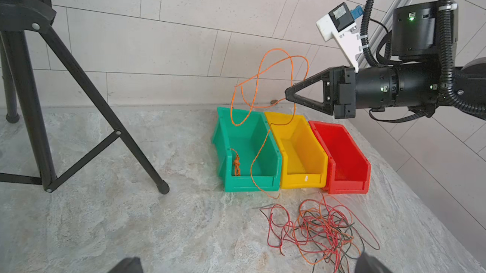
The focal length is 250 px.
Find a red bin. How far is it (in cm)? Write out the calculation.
Position in the image: (349, 166)
Edge pixels: (334, 124), (351, 193)
Span in the image = √((351 − 334)² + (193 − 124)²) = 71 px
Actual span ≈ 18.1 cm
Depth = focal length × actual span / span in the image = 250 × 18.1 / 71 = 63.7 cm
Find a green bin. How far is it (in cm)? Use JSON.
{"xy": [242, 137], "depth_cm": 63.0}
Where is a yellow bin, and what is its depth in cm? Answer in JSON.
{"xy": [304, 166], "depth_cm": 62.9}
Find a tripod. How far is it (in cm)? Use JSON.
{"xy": [5, 10], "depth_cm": 22.2}
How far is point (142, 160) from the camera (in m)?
0.395
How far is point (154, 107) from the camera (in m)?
0.604
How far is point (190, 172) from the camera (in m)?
0.511
